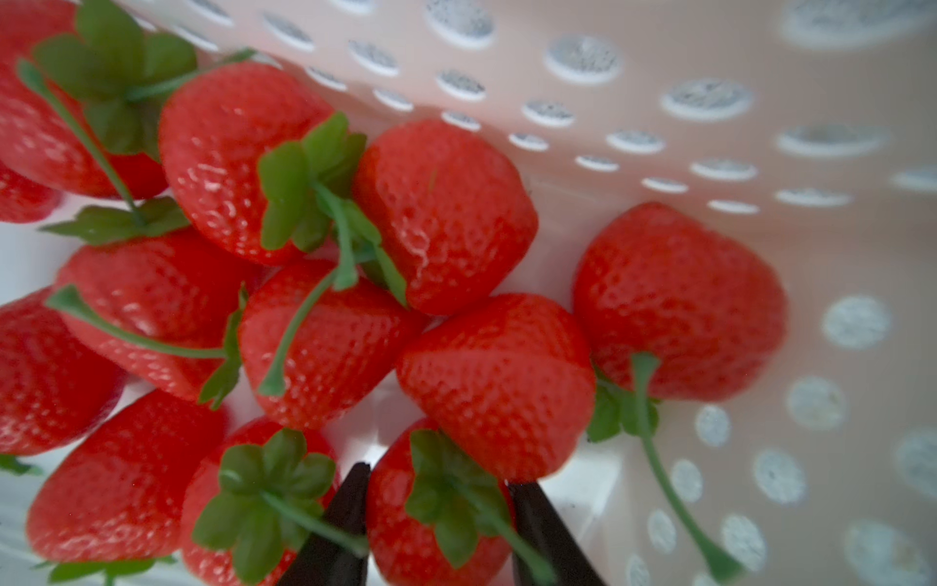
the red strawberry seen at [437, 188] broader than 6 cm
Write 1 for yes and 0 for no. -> 0
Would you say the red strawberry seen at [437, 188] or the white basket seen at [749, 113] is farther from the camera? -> red strawberry
